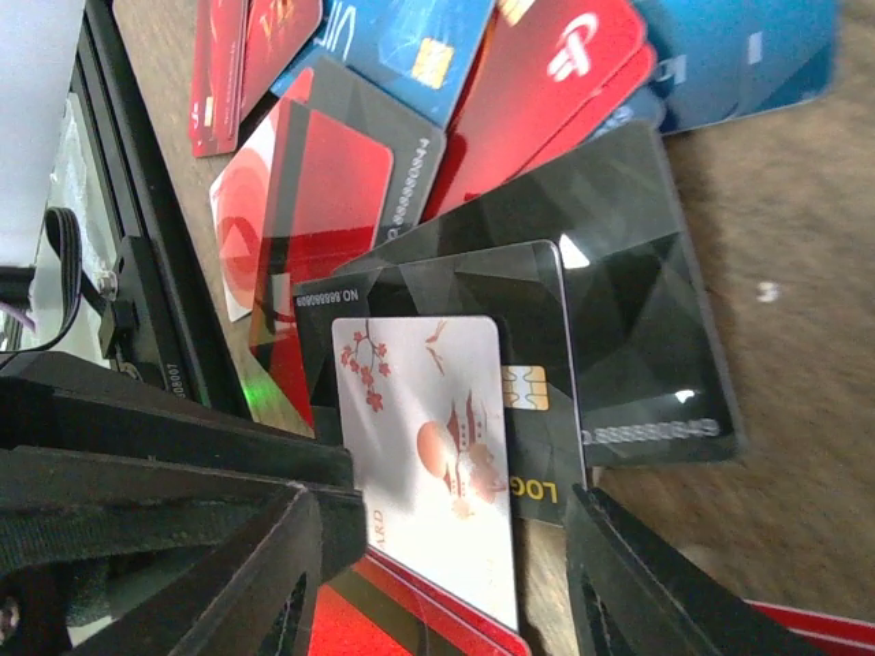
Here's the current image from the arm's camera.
So that the arms' paths don't cross, which object should the left-hand arm in the image handle, the black card seen at (512, 283) or the dark Vip card seen at (654, 390)? Answer in JSON. -> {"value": "the black card"}
If this picture were rotated 180 degrees, would the dark Vip card seen at (654, 390) end up to the right or left of the black card seen at (512, 283)? Answer in JSON. -> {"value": "left"}
